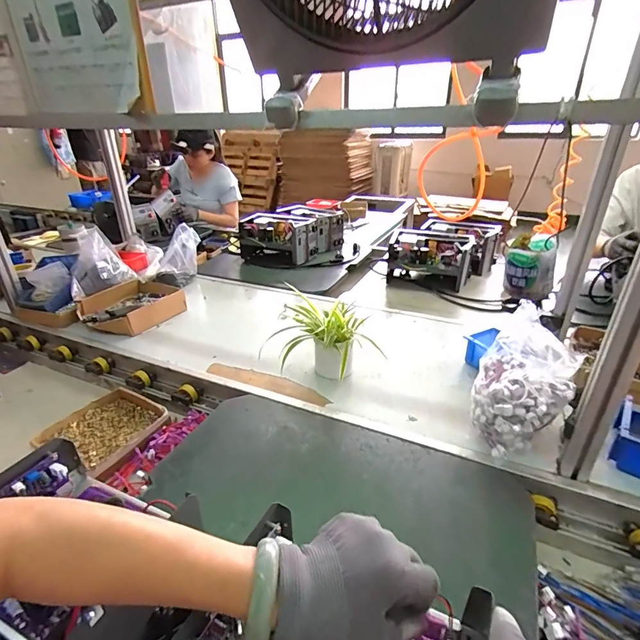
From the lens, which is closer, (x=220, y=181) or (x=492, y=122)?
(x=492, y=122)

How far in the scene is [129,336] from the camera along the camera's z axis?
3.710 feet

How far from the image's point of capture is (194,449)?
69.6 cm

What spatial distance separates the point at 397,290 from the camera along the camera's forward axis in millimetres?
1411

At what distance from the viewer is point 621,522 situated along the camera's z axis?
602 mm

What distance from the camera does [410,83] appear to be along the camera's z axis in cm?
143.3

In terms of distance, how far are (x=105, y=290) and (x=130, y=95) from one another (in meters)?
0.73

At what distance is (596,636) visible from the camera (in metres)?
0.49

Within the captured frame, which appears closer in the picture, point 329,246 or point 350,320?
point 350,320

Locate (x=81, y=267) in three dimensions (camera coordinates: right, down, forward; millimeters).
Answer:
(-802, -176, 1298)

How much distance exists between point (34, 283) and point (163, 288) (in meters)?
0.39

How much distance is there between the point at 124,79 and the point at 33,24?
0.34m

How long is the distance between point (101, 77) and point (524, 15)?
71.7 centimetres

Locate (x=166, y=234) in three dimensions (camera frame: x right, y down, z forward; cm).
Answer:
(-81.8, -45.6, 205.4)

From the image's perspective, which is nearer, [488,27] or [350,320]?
[488,27]

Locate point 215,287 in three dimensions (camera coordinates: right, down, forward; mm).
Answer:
(-408, -126, 1501)

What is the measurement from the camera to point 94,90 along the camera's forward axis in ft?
2.47

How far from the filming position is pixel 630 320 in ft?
1.67

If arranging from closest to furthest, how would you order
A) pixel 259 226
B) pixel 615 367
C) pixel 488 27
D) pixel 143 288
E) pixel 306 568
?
pixel 306 568 < pixel 488 27 < pixel 615 367 < pixel 143 288 < pixel 259 226

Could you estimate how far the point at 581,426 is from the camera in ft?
1.96

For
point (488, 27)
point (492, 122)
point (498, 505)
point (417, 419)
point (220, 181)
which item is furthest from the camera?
point (220, 181)

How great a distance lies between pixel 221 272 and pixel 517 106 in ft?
4.42

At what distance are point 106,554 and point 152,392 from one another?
738 millimetres
